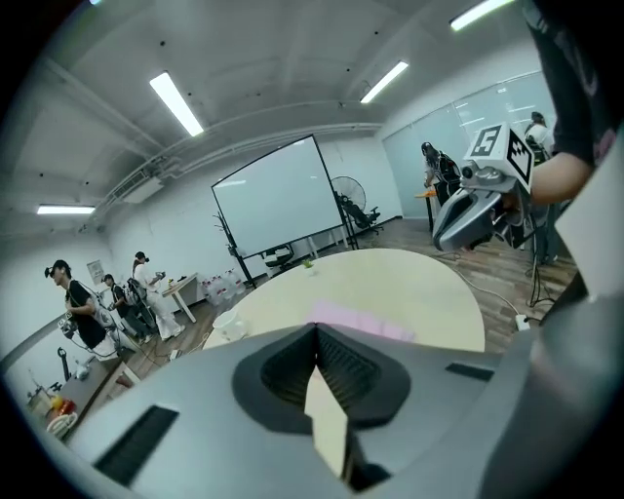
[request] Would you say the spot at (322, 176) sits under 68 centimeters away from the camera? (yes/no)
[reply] no
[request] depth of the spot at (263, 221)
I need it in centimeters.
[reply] 143.1 centimeters
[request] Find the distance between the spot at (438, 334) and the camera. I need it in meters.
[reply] 0.234 meters
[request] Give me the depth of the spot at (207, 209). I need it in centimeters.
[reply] 276.7 centimeters
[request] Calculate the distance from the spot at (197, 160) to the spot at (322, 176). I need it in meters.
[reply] 2.619 meters
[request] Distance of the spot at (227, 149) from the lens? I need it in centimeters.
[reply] 220.4 centimeters
